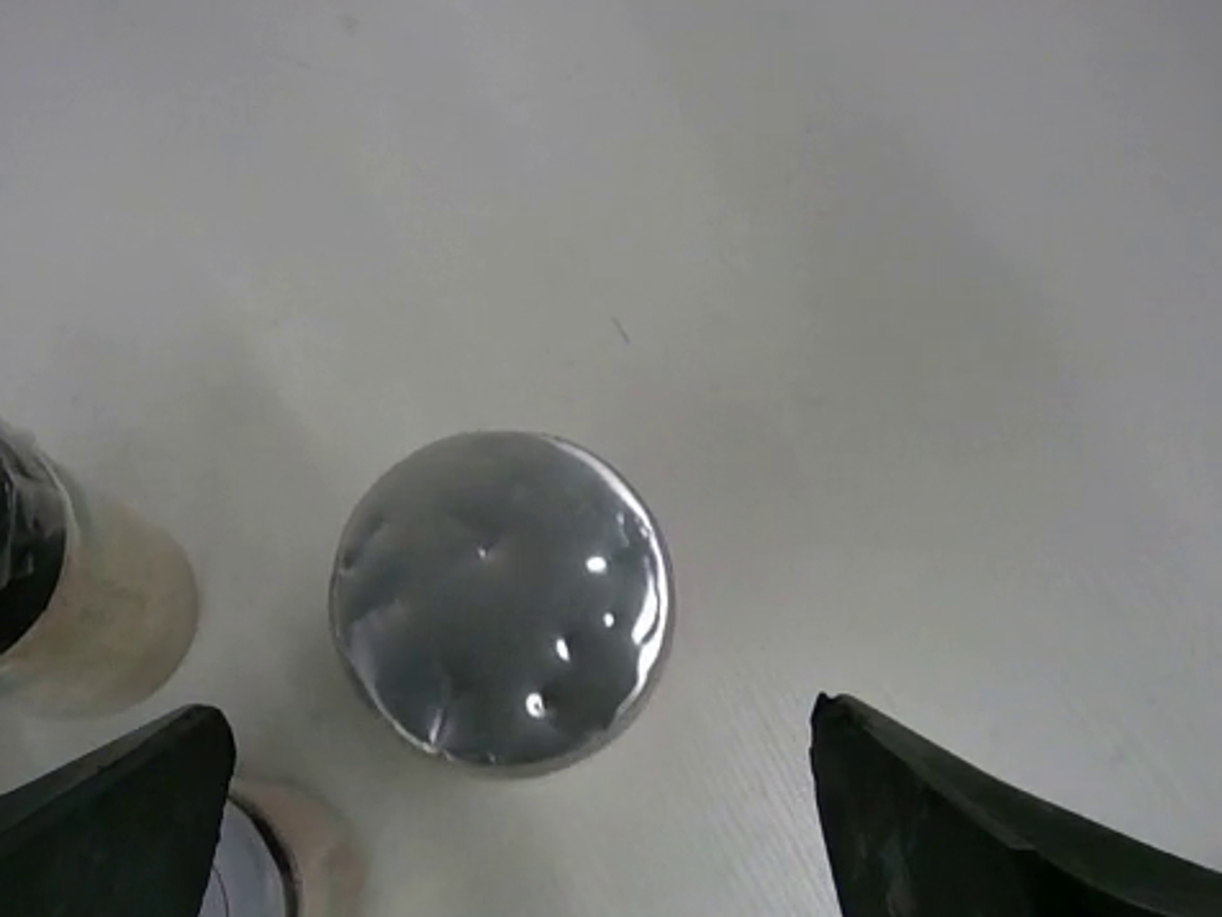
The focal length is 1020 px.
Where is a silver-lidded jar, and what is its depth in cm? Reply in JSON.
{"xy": [501, 571], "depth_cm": 16.5}
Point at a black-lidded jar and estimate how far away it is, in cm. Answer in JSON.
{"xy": [3, 579], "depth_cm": 21.0}
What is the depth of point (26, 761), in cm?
30.6
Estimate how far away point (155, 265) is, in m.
0.34
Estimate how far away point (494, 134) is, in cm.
34.6
